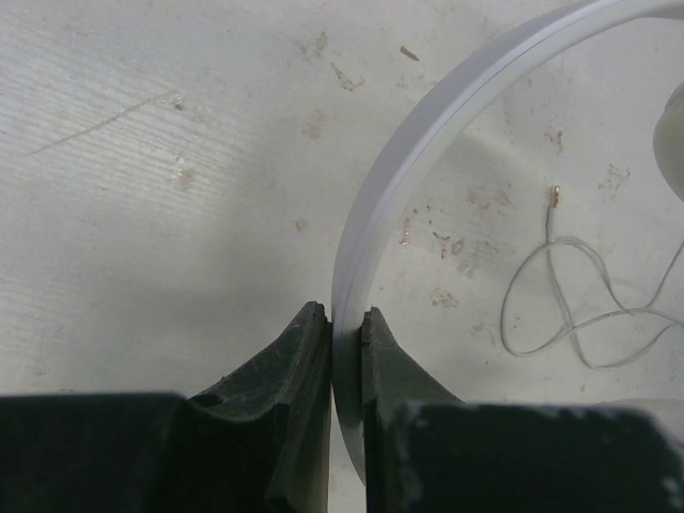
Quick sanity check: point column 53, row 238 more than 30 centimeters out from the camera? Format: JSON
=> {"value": false}
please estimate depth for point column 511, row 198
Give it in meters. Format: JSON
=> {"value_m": 0.292}
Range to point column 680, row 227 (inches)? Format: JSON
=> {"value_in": 14.8}
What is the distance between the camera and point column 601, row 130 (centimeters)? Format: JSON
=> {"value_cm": 32.1}
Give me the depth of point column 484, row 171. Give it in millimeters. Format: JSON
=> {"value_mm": 280}
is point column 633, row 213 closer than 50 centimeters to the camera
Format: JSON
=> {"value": true}
